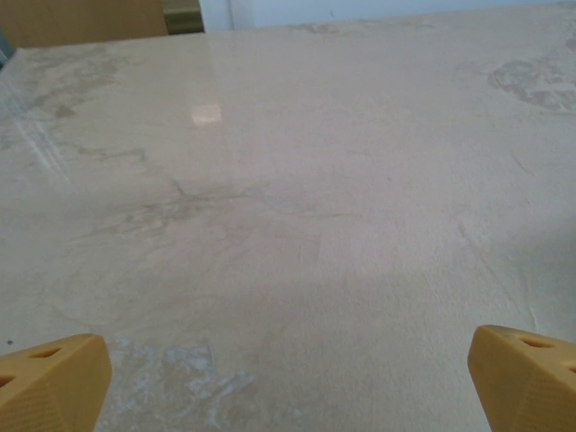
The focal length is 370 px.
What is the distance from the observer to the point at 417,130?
267mm

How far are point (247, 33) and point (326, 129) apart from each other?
0.19 m

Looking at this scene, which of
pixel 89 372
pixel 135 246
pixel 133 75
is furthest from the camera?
pixel 133 75

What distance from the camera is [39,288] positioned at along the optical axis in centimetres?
19.5

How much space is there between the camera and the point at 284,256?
0.661ft

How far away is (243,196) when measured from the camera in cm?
23.2

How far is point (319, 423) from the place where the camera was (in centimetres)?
14.9

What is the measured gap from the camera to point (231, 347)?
170 millimetres

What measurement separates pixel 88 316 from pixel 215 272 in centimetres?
6.7

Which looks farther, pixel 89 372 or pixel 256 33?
pixel 256 33

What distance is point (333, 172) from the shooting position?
0.796 ft

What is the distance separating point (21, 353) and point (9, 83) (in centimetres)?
37.1

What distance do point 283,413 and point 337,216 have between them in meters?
0.11

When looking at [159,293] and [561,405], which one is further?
[159,293]

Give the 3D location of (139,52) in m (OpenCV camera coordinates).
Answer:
(-0.154, -0.169, 0.370)

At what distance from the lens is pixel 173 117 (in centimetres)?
29.2

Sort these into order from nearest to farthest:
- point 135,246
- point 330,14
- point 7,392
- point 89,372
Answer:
point 7,392
point 89,372
point 135,246
point 330,14

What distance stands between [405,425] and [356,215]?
0.11 meters

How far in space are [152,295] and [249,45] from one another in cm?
28.1

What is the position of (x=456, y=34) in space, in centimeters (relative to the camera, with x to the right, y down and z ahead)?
(16.8, -18.2, 36.2)

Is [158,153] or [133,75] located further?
[133,75]

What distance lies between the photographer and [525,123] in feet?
0.88

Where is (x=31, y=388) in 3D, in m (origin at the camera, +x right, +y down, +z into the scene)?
(-0.048, 0.033, 0.067)
